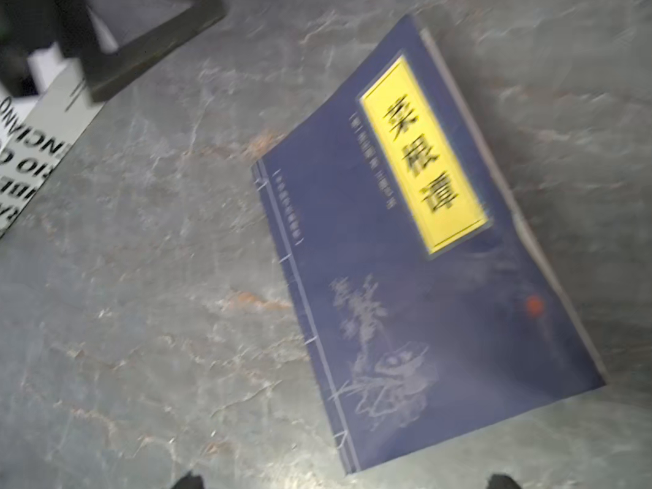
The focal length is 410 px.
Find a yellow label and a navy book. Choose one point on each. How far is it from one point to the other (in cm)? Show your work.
Yellow label: at (441, 199), depth ≈ 20.9 cm
Navy book: at (445, 337), depth ≈ 20.8 cm
Difference in the image plane ≈ 6.5 cm
Depth difference = 20.9 - 20.8 = 0.1 cm
Distance = √(difference in the image plane² + depth difference²) = √(6.5² + 0.1²) = 6.5 cm
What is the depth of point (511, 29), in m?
0.231
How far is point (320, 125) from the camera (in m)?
0.255
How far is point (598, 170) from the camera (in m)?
0.202
